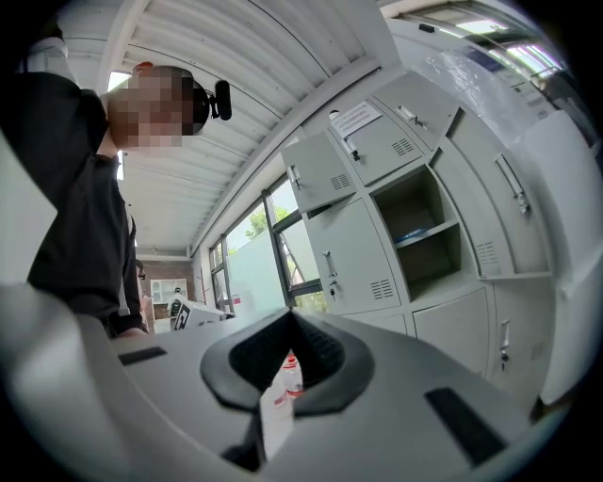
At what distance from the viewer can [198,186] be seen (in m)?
1.92

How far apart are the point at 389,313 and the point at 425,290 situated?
196mm

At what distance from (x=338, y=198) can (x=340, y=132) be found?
349 mm

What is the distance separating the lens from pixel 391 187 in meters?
0.50

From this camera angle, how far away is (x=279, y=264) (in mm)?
1713

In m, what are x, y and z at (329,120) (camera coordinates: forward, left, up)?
(1.168, -0.314, 1.185)

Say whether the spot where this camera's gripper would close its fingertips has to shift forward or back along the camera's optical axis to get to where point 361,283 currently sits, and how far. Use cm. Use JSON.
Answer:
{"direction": "forward", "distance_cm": 39.6}

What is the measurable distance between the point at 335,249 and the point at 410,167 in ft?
1.42

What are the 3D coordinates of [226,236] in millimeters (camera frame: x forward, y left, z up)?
(2978, 1584, 58)

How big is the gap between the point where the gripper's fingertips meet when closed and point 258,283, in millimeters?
2179

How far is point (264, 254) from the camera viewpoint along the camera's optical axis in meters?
2.05

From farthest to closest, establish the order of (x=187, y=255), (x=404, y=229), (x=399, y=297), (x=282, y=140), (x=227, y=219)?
(x=187, y=255)
(x=227, y=219)
(x=282, y=140)
(x=404, y=229)
(x=399, y=297)

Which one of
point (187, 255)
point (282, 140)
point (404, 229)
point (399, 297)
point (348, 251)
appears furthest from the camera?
point (187, 255)

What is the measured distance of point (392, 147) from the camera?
17.40 inches

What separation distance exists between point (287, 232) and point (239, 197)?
1001 millimetres

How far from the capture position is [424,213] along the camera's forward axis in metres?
0.65

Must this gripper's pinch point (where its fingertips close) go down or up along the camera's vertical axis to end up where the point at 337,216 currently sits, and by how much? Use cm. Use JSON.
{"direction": "up", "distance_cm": 14.8}

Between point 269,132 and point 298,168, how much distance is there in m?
1.37

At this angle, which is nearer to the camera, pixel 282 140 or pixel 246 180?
pixel 282 140

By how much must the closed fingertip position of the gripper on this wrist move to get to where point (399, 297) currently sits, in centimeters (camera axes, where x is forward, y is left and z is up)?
(30.2, -35.8, -14.9)

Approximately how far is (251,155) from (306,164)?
4.935 ft

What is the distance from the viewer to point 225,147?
1510 millimetres

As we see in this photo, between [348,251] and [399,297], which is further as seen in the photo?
[348,251]

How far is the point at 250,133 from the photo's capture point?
1458 millimetres

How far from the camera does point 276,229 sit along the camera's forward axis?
182.0cm

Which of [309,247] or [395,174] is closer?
[395,174]

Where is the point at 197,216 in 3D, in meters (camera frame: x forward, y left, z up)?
(2.581, 2.079, 0.464)
